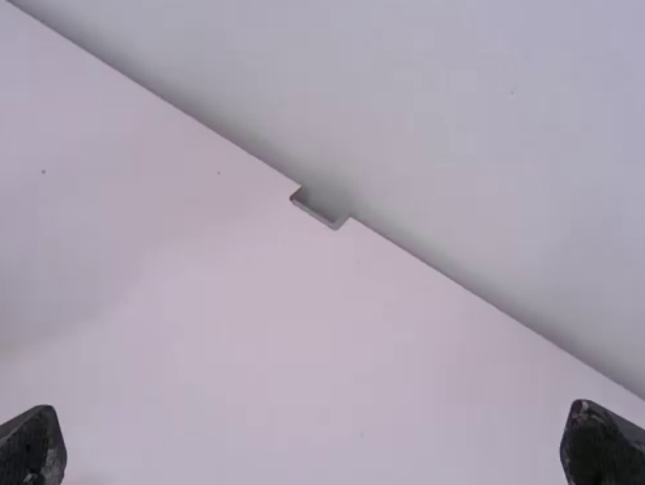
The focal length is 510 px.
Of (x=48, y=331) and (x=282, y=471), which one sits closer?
(x=282, y=471)

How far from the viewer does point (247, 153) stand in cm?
59.6

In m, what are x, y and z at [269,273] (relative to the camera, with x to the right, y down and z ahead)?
(-0.051, 0.030, 0.488)

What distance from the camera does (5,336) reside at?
385 millimetres

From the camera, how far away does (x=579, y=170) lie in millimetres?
432

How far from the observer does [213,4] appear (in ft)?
1.77

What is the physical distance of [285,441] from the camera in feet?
1.27

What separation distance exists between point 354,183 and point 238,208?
5.17 inches

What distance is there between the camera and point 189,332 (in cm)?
42.6

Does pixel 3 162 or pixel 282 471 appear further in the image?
pixel 3 162

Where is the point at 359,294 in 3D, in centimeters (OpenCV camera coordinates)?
(3.6, 5.1, 49.9)

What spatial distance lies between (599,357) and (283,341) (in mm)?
325

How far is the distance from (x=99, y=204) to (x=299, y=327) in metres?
0.23

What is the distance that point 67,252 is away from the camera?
447mm

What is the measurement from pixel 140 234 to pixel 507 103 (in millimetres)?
349

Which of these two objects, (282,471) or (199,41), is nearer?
(282,471)

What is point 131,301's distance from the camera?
1.417ft

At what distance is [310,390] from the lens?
16.51 inches

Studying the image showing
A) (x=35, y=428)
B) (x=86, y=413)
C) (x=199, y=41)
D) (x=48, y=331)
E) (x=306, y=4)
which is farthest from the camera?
(x=199, y=41)

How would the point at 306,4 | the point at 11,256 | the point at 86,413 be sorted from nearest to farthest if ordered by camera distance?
the point at 86,413
the point at 11,256
the point at 306,4

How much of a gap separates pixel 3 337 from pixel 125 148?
0.24m

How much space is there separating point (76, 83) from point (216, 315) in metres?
0.36

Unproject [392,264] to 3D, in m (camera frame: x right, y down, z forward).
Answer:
(0.072, 0.023, 0.537)
